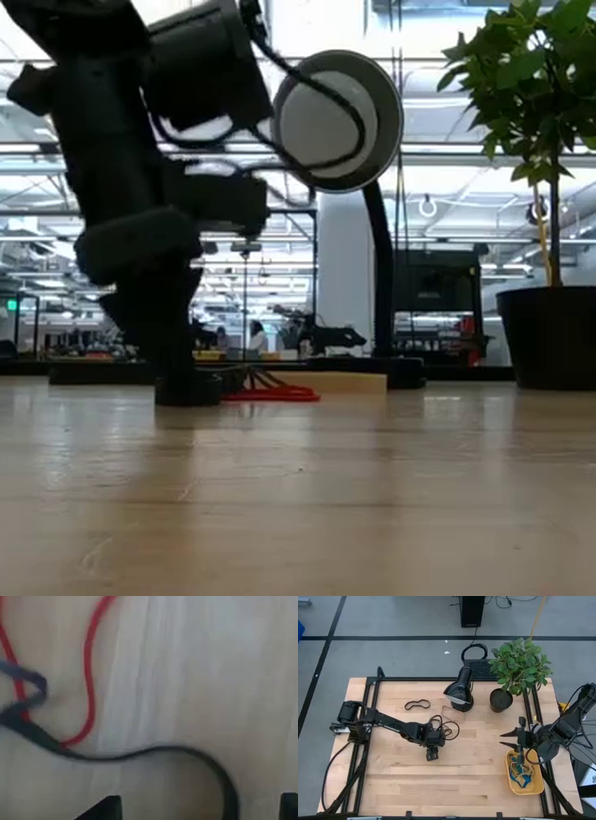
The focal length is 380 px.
Operator: How far is the spot at (288, 667) to the spot at (252, 785) (centimeters)? Just the number.
Robot: 3.9
Operator: Report the depth value at the spot at (238, 739). Use centimeters. Just the number.
Robot: 11.9
Operator: Could you estimate how far the spot at (27, 648) is from the camera (centimeters)? Just the number.
Robot: 12.8
Operator: camera to the spot at (152, 766) distance pls
Use centimeters. Just the number.
Robot: 12.0
Operator: What is the Euclidean distance between the spot at (238, 739) and the spot at (152, 766) (centimeters)? Just the number.
Robot: 2.9
Operator: For the log: distance between the spot at (136, 810) and the spot at (27, 648) (centimeters)? Just the number.
Robot: 6.4
